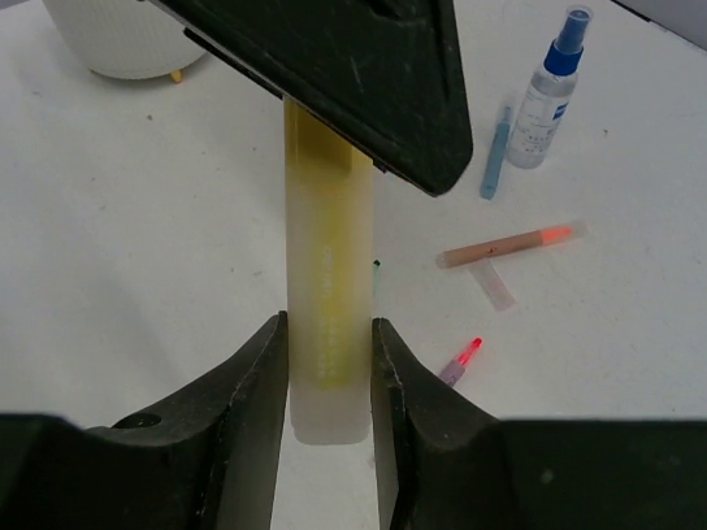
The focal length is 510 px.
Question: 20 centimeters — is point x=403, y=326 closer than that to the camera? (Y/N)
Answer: N

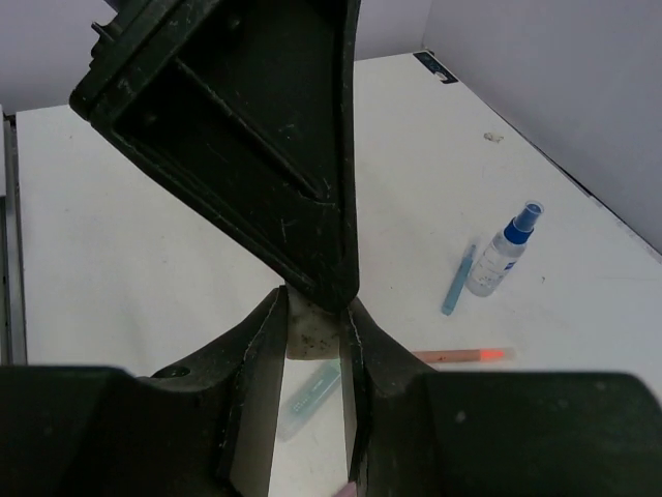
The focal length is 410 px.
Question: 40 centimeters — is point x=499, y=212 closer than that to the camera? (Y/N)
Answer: N

